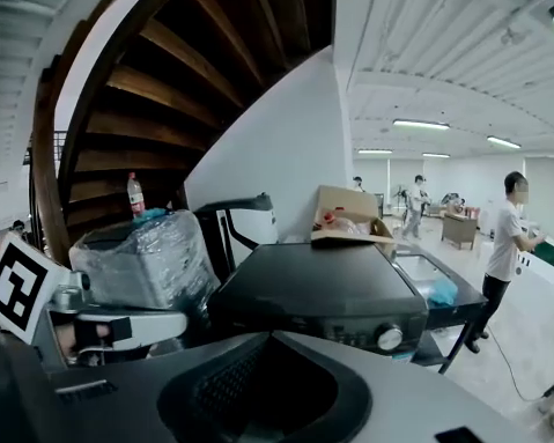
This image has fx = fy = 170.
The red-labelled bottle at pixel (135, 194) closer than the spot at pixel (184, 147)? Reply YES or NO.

YES

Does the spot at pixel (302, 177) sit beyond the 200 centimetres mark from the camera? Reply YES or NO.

NO

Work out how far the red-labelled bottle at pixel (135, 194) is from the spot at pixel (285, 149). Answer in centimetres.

I get 130.3 centimetres.

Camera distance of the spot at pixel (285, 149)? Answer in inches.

Somewhere near 63.9 inches.

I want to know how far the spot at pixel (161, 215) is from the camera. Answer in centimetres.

Close to 70.4 centimetres.

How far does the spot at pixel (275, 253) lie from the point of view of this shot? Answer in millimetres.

I'd say 771 millimetres.

